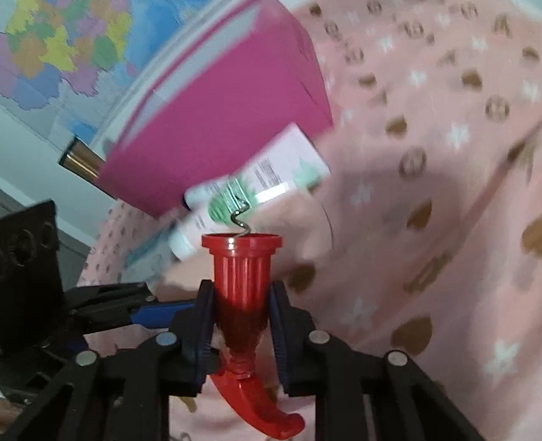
Query: Give me the depth of the pink patterned blanket near (466, 210). I need it in inches. Answer in a sentence.
Result: The range from the camera to the pink patterned blanket near (466, 210) is 4.4 in.
Query: What's the range from the camera to pixel (435, 323), in inches? Answer in a sentence.
Result: The distance from the camera to pixel (435, 323) is 3.7 in.
Query: Find the distance between the red plastic corkscrew near (243, 296) and the camera. I need it in inches. Answer in a sentence.
Result: The red plastic corkscrew near (243, 296) has a depth from the camera of 4.1 in.
Query: Could you check if pixel (356, 355) is closer to the camera than 2 in? (yes/no)
Result: no
Query: what depth is pixel (224, 379) at
I need it in inches. Answer in a sentence.
Result: Pixel (224, 379) appears at a camera distance of 4.6 in.
Query: how far apart the red plastic corkscrew near (243, 296) and pixel (407, 327)
I need it in inches. Answer in a sentence.
Result: Taking depth into account, the red plastic corkscrew near (243, 296) and pixel (407, 327) are 3.0 in apart.
Query: How far does pixel (465, 248) sit from the pink patterned blanket near (466, 210), in inches? Answer in a sentence.
Result: The distance from the pink patterned blanket near (466, 210) to pixel (465, 248) is 0.9 in.
